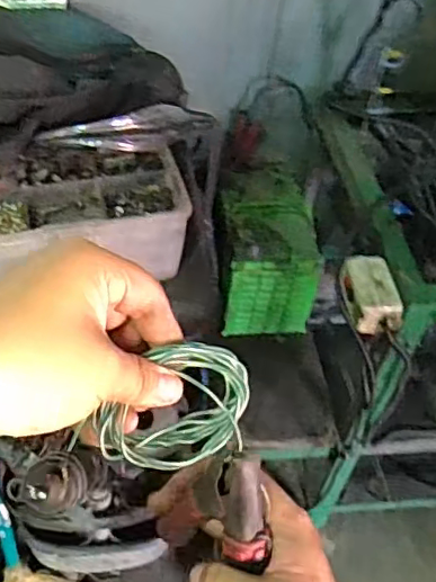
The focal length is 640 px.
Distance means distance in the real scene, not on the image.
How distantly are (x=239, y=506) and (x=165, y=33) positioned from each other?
997 millimetres

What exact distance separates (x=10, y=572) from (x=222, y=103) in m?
0.972

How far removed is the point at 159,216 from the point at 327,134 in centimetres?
67.2

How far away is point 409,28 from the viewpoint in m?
1.076

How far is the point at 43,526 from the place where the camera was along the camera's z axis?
3.715 feet

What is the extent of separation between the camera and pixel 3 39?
914 mm

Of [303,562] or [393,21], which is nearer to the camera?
[303,562]

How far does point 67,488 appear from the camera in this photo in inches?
10.22

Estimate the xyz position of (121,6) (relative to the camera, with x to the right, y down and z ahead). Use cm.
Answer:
(-16.4, -48.1, 108.0)

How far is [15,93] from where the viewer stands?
784 millimetres

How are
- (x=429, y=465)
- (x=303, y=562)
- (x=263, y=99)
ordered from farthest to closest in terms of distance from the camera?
1. (x=429, y=465)
2. (x=263, y=99)
3. (x=303, y=562)

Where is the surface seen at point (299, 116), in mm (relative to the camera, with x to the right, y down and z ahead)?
(160, -349, 1305)

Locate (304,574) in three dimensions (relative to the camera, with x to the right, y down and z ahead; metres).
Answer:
(0.043, 0.141, 0.321)

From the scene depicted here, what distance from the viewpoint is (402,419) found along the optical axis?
4.035 feet

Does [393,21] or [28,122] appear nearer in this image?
[28,122]

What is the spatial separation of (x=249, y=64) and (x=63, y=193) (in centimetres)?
58.0

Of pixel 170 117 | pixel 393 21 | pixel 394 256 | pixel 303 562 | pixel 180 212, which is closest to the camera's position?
pixel 303 562

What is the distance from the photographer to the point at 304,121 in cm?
131.0

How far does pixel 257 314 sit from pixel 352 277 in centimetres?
35.5

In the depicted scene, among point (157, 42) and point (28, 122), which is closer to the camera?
point (28, 122)

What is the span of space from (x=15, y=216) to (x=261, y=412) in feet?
1.995

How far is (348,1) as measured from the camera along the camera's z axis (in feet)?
3.748

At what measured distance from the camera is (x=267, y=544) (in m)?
0.326
